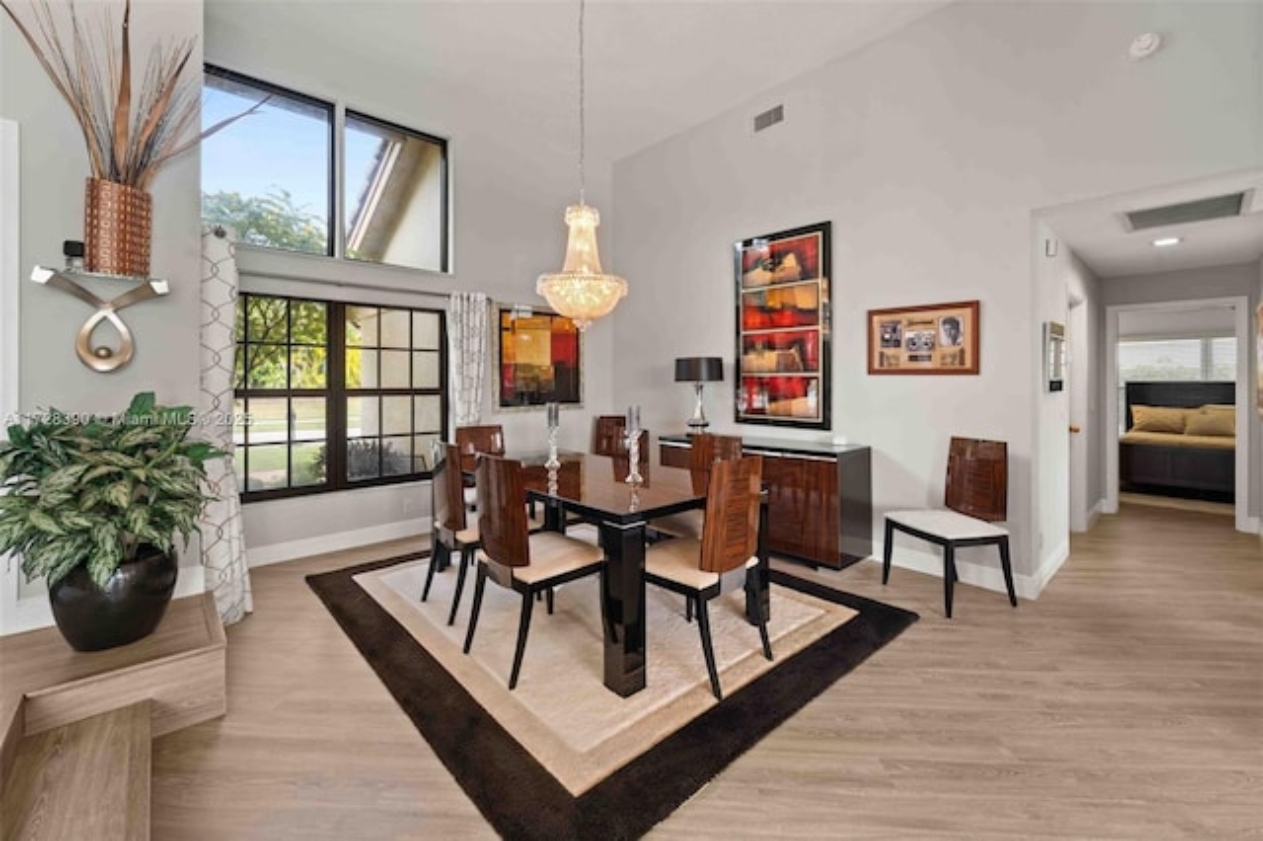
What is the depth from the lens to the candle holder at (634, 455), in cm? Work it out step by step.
Edges: (634, 425), (634, 487)
Real span across the view: about 33.7 cm
Apparent span = 487 - 425 = 62 px
Focal length: about 550 px
Distance from the camera = focal length * real span / apparent span = 550 * 33.7 / 62 = 299.0 cm
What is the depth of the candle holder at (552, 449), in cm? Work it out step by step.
Edges: (552, 426), (552, 470)
Real span across the view: about 27.2 cm
Apparent span = 470 - 426 = 44 px
Distance from the camera = focal length * real span / apparent span = 550 * 27.2 / 44 = 340.0 cm
